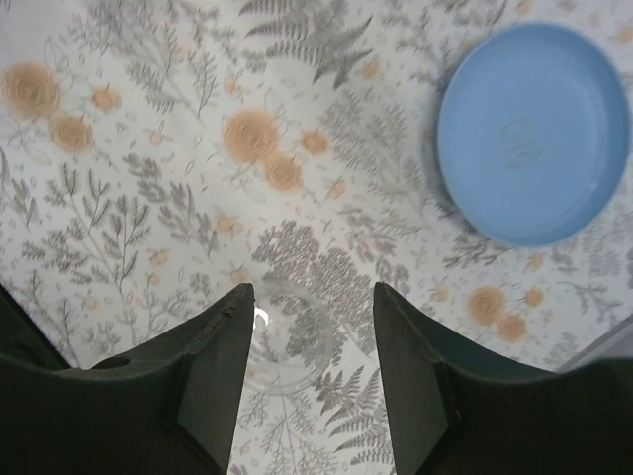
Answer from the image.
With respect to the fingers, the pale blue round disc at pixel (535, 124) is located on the right.
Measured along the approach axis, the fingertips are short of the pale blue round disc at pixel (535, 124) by 24.4 cm.
